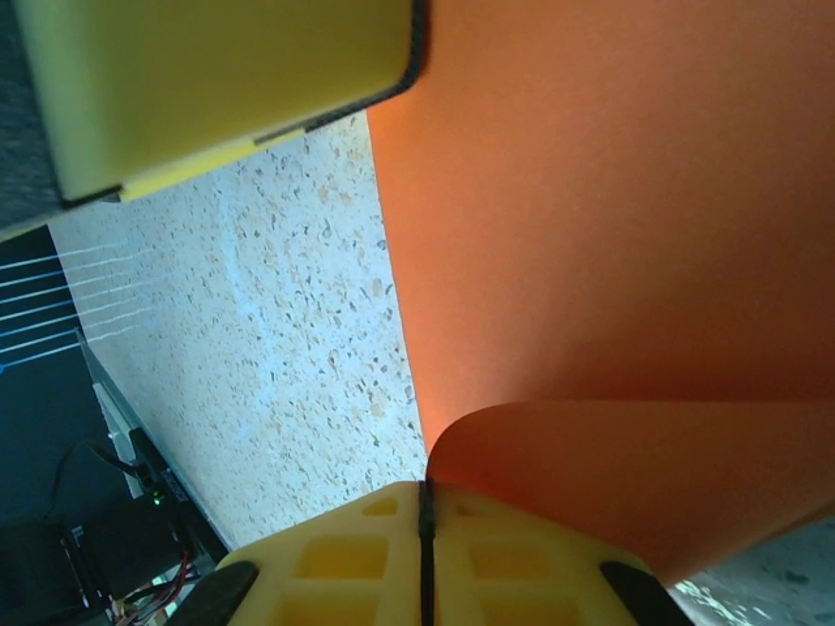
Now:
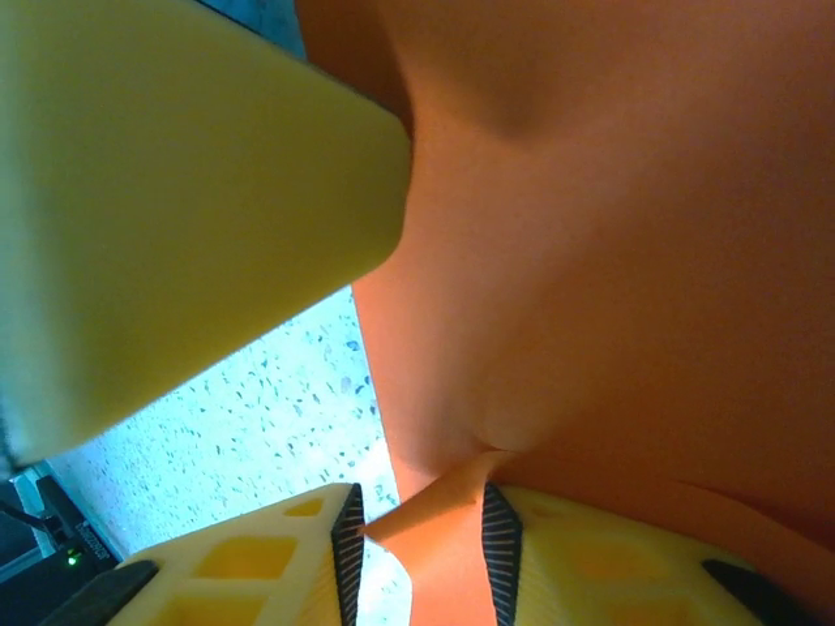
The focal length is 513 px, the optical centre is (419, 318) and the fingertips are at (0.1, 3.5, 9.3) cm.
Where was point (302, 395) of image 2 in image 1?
[340, 306]
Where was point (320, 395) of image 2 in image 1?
[355, 302]
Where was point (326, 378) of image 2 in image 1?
[360, 284]
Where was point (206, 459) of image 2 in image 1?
[263, 388]
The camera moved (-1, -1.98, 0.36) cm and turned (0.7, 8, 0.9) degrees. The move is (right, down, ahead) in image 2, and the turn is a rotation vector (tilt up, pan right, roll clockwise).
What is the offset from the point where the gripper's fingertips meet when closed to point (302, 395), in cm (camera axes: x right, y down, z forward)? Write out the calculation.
In image 1: (340, 306)
Lens distortion: small
Without the rotation = (340, 306) rotated by (-0.7, -8, -0.9) degrees = (264, 314)
Disparity in y = 314 - 395 = -81 px
Pixels from centre = 314 - 318 = -4 px
Depth = (focal length · move down - pixels from centre · move ahead) / disparity = (513 · (-1.98) - (-4) · 0.36) / (-81) = (-1015.74 - (-1.44)) / (-81) = -1014.3 / (-81) = 12.5 cm
Right of the camera = (x - centre x) · depth / focal length = (302 - 419) · 12.5 / 513 = -2.9 cm
Down from the camera = (y - centre y) · depth / focal length = (395 - 318) · 12.5 / 513 = 1.9 cm
From the fingertips = (right, down, depth) - fingertips = (-2.9, 1.9, 12.5) - (0.1, 3.5, 9.3) = (-3.0, -1.6, 3.2) cm
Between the fingers? no
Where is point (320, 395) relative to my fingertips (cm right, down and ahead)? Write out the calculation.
In image 1: (355, 302)
Lens distortion: small
Without the rotation = (355, 302) rotated by (-0.7, -8, -0.9) degrees = (280, 310)
Disparity in y = 310 - 395 = -85 px
Pixels from centre = 310 - 318 = -8 px
Depth = (focal length · move down - pixels from centre · move ahead) / disparity = (513 · (-1.98) - (-8) · 0.36) / (-85) = (-1015.74 - (-2.88)) / (-85) = -1012.86 / (-85) = 11.9 cm
Right of the camera = (x - centre x) · depth / focal length = (320 - 419) · 11.9 / 513 = -2.3 cm
Down from the camera = (y - centre y) · depth / focal length = (395 - 318) · 11.9 / 513 = 1.8 cm
From the fingertips = (right, down, depth) - fingertips = (-2.3, 1.8, 11.9) - (0.1, 3.5, 9.3) = (-2.4, -1.7, 2.6) cm
Between the fingers? no
